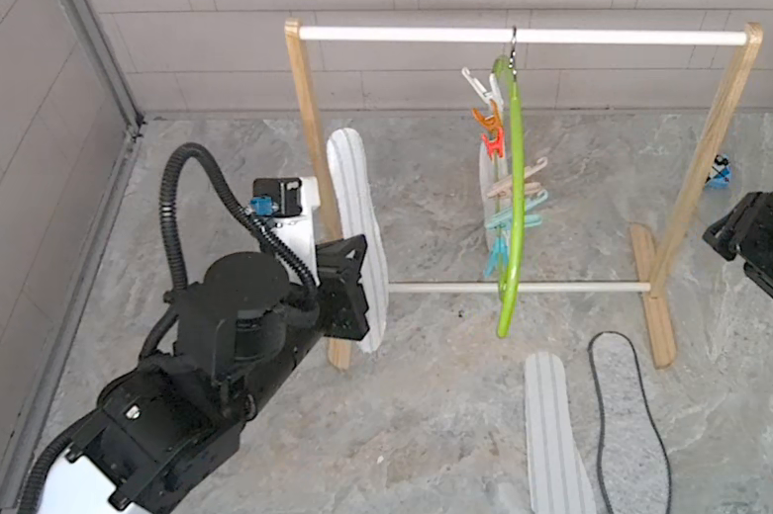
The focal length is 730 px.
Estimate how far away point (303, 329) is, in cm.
56.3
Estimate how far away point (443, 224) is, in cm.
107.1
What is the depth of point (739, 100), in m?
0.716
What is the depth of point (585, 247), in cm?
106.1
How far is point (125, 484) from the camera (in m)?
0.447
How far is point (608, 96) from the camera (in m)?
1.248
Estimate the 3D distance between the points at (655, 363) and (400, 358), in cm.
33.0
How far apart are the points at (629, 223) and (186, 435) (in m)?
0.765
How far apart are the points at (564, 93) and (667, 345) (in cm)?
47.3
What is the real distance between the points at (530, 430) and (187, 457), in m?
0.512
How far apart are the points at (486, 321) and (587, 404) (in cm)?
16.7
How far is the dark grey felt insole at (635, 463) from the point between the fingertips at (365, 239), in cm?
44.0
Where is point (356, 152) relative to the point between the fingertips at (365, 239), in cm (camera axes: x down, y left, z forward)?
-8.1, 0.6, -2.1
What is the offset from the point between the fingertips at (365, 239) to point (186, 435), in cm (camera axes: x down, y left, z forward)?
10.4, 8.9, -22.0
